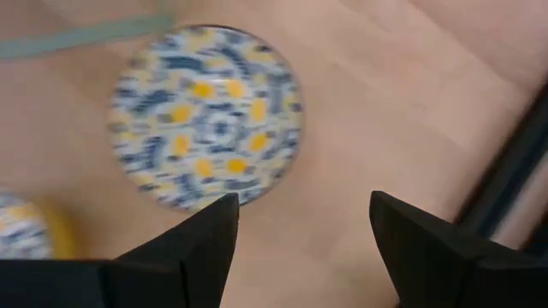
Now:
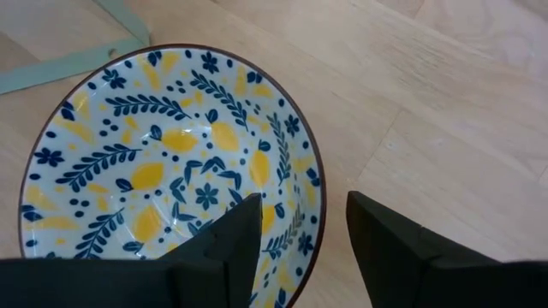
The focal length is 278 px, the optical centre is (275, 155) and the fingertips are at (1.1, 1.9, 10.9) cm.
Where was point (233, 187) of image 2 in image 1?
[239, 122]
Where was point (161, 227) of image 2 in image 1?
[188, 148]
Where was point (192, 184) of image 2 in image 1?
[211, 120]
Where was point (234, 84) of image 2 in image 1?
[247, 52]
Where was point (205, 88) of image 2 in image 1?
[228, 54]
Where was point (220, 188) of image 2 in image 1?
[230, 123]
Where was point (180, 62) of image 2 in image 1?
[217, 37]
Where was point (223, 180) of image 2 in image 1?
[233, 118]
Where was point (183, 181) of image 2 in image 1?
[205, 118]
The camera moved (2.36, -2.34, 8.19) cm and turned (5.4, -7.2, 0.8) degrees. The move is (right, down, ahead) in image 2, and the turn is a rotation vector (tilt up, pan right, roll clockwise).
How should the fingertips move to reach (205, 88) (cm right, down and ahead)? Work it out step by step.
Same point in image 1: (228, 54)
Lens distortion: small
Without the rotation = (228, 54) rotated by (-5.4, 7.2, -0.8) degrees = (263, 84)
Parallax in x = 263 - 205 = 58 px
Pixels from centre = 263 - 275 = -12 px
Depth = (focal length · move right - pixels from centre · move ahead) / parallax = (278 · 2.36 - (-12) · 8.19) / 58 = (656.08 - (-98.28)) / 58 = 754.36 / 58 = 13.0 cm
Right of the camera = (x - centre x) · depth / focal length = (205 - 275) · 13.0 / 278 = -3.3 cm
Down from the camera = (y - centre y) · depth / focal length = (88 - 155) · 13.0 / 278 = -3.1 cm
From the fingertips = (right, down, depth) - fingertips = (-3.3, -3.1, 13.0) - (1.1, 1.9, 10.9) = (-4.4, -5.0, 2.1) cm
Would the fingertips close on that exact spot? no
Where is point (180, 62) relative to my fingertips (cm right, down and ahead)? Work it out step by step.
Same point in image 1: (217, 37)
Lens distortion: small
Without the rotation = (217, 37) rotated by (-5.4, 7.2, -0.8) degrees = (253, 69)
Parallax in x = 253 - 180 = 73 px
Pixels from centre = 253 - 275 = -22 px
Depth = (focal length · move right - pixels from centre · move ahead) / parallax = (278 · 2.36 - (-22) · 8.19) / 73 = (656.08 - (-180.18)) / 73 = 836.26 / 73 = 11.5 cm
Right of the camera = (x - centre x) · depth / focal length = (180 - 275) · 11.5 / 278 = -3.9 cm
Down from the camera = (y - centre y) · depth / focal length = (62 - 155) · 11.5 / 278 = -3.8 cm
From the fingertips = (right, down, depth) - fingertips = (-3.9, -3.8, 11.5) - (1.1, 1.9, 10.9) = (-5.0, -5.7, 0.6) cm
Would the fingertips close on that exact spot? no
